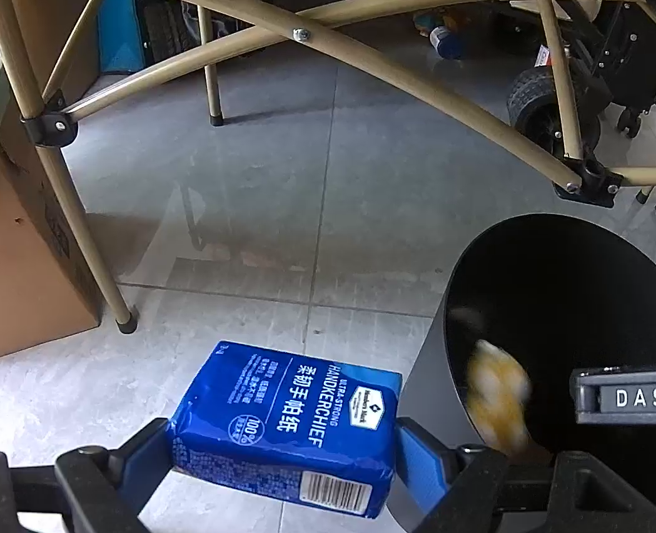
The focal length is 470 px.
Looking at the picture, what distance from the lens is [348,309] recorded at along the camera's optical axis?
1.889 feet

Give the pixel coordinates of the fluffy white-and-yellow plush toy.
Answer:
[500, 401]

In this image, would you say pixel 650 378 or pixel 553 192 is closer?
pixel 650 378

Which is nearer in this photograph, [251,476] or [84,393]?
[251,476]

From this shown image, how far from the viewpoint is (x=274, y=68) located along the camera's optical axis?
918 mm

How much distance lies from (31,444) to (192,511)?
212mm

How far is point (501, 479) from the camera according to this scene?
8.4 centimetres

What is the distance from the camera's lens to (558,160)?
27.5cm

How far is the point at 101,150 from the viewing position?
0.74 m

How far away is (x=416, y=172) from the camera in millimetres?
739

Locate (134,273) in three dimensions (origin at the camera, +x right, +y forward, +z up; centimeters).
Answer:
(-25.8, 58.9, -0.6)

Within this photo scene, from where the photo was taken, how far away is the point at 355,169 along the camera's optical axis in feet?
2.40

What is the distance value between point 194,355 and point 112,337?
0.11 m

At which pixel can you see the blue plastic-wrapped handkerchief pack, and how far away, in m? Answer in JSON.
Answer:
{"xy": [287, 426], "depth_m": 0.130}

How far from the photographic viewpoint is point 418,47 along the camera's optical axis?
3.340 ft

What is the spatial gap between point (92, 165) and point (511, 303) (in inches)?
26.93

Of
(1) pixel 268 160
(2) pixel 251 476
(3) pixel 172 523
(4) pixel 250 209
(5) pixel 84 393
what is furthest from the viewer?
(1) pixel 268 160

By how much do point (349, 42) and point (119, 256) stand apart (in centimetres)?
49.1

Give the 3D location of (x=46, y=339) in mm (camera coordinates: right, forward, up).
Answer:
(-353, 507, -86)
